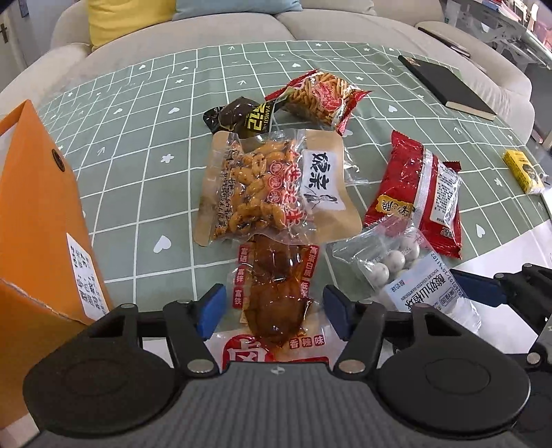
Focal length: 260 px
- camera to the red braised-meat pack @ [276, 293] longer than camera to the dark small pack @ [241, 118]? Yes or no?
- No.
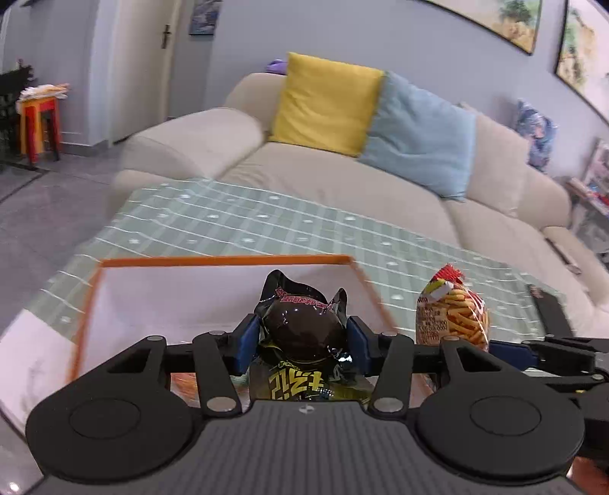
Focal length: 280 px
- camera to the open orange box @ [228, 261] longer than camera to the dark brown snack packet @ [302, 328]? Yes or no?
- Yes.
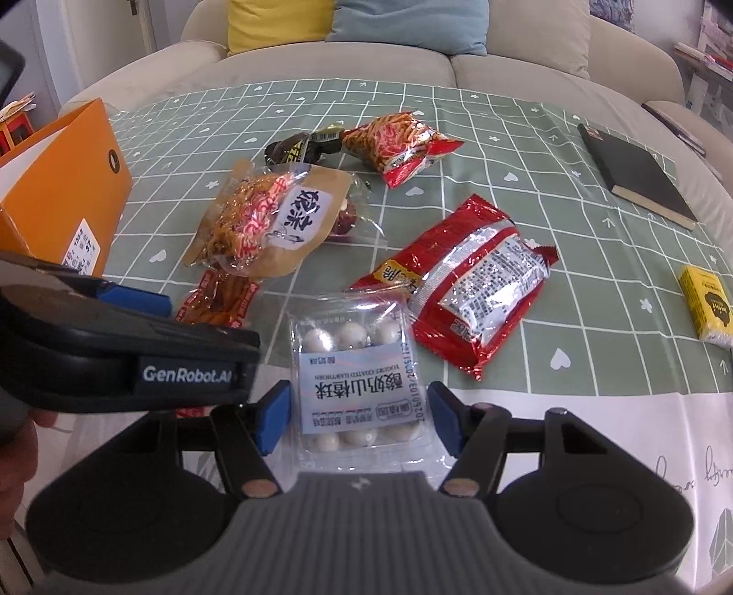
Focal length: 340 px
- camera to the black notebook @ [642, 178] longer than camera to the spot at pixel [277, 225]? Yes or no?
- Yes.
